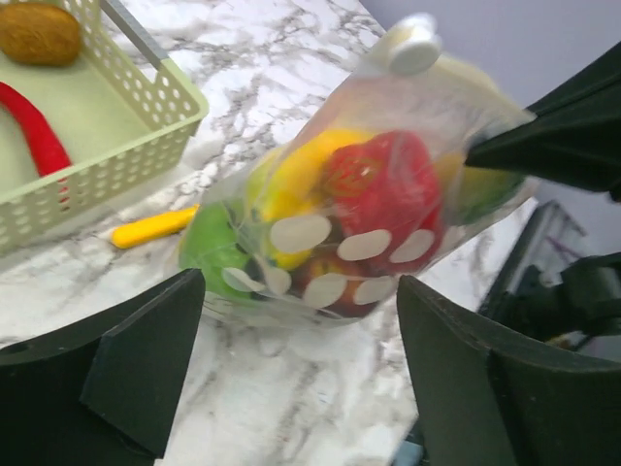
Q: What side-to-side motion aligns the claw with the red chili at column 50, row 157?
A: 201 mm left
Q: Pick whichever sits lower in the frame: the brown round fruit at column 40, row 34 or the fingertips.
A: the fingertips
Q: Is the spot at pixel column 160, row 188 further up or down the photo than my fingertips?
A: up
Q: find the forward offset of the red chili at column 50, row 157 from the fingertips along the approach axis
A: 158 mm
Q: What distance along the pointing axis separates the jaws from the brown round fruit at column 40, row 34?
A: 266 mm
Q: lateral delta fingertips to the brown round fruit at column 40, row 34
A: 232 mm left
